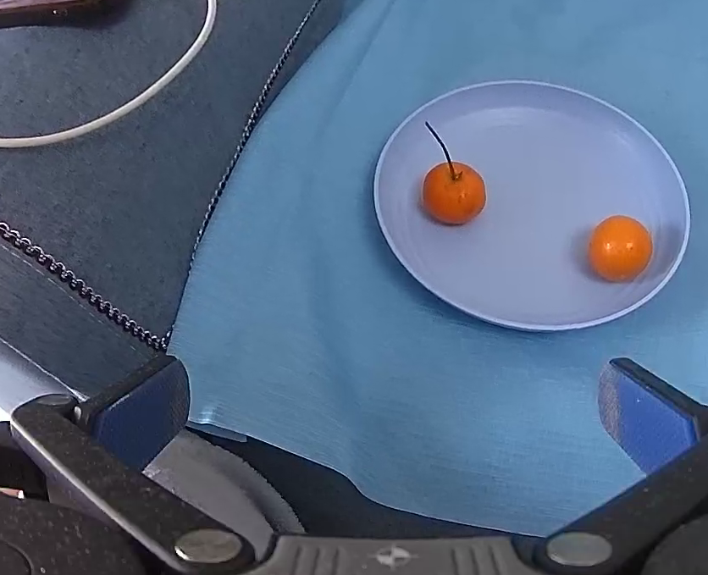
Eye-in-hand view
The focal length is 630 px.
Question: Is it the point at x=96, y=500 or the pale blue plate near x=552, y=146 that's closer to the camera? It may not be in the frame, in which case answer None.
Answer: Going with the point at x=96, y=500.

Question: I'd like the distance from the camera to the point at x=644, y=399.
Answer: Maybe 11.6 cm.

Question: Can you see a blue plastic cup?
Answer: no

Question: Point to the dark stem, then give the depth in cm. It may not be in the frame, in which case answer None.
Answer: x=447, y=155, 38.9 cm

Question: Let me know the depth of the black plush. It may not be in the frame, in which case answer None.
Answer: None

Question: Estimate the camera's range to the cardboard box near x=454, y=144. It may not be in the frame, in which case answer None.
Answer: None

